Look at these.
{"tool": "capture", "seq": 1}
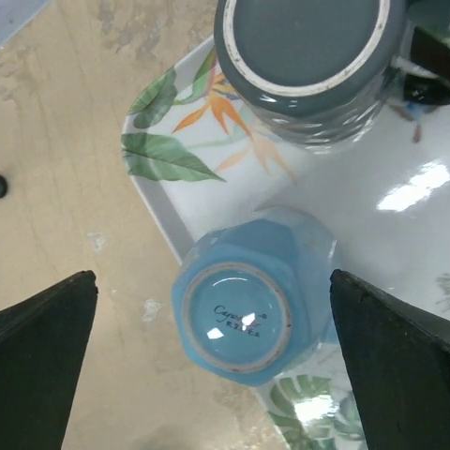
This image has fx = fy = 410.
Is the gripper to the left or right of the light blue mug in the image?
Left
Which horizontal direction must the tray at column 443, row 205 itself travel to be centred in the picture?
Left
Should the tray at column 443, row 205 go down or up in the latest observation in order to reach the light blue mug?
Down
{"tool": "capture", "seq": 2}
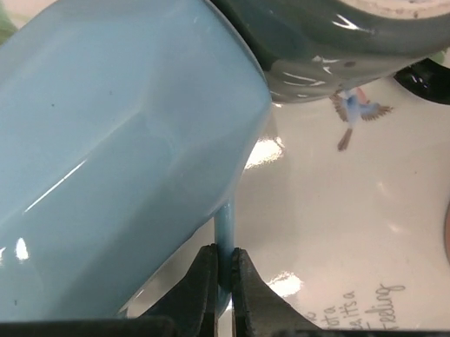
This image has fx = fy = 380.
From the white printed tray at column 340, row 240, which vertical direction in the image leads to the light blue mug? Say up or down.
Up
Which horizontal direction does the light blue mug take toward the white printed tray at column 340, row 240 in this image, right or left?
Right
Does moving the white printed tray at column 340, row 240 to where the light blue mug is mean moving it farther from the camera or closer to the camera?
Closer
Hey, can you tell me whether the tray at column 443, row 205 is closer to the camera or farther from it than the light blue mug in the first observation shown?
Farther
